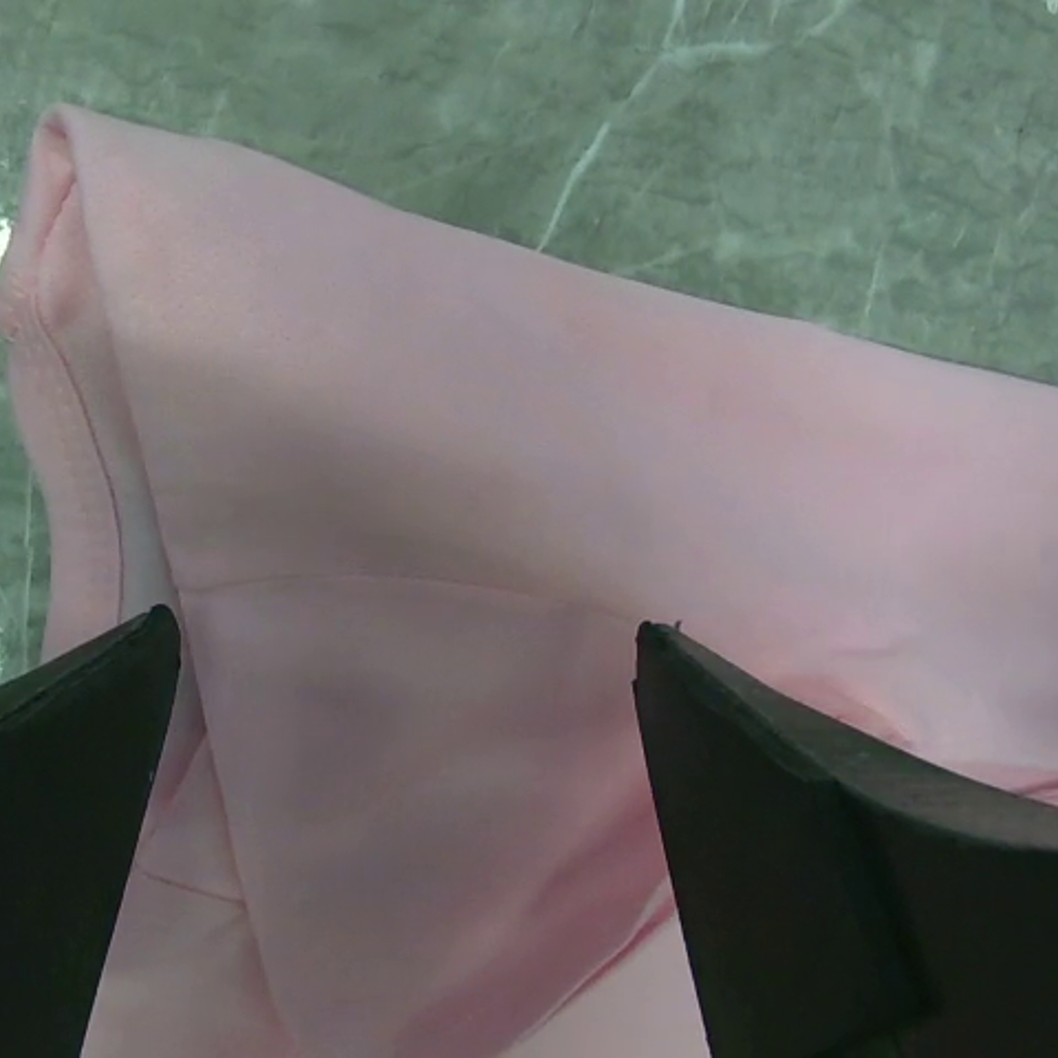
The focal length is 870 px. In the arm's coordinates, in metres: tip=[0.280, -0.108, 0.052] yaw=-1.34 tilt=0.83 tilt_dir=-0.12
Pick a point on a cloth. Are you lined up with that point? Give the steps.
Cloth: at (408, 457)
Where the gripper would land if lowered vertically: (352, 600)
Error right in the picture ~ 0.010 m
Error up in the picture ~ 0.030 m
Picture right, in the arm's axes = (cos(yaw), sin(yaw)) = (cos(-1.34), sin(-1.34)) = (0.229, -0.973)
Picture up, in the arm's axes = (-sin(yaw), cos(yaw)) = (0.973, 0.229)
Move = error right * picture right + error up * picture up = 0.010 * (0.229, -0.973) + 0.030 * (0.973, 0.229) = (0.031, -0.003) m
New position = tip + move = (0.280, -0.108) + (0.031, -0.003) = (0.311, -0.111) m
Length of the move = sqrt(0.031**2 + (-0.003)**2) = 0.031 m
Lined up (within 0.02 m)? 0.031 >= 0.02, so no
